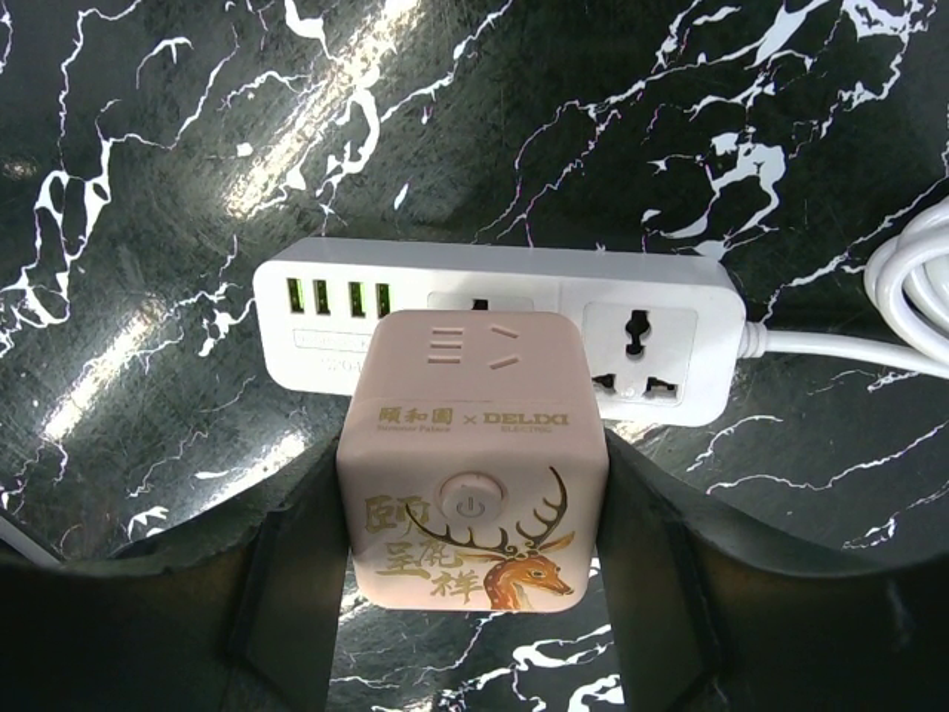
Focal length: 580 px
Q1. Measure the width of the pink cube plug from the image. (in centimetres)
A1. Around 5.4 centimeters.

Q2. Tell me the distance from the viewpoint to the pink cube plug. (in centimetres)
A2. Around 11.4 centimeters.

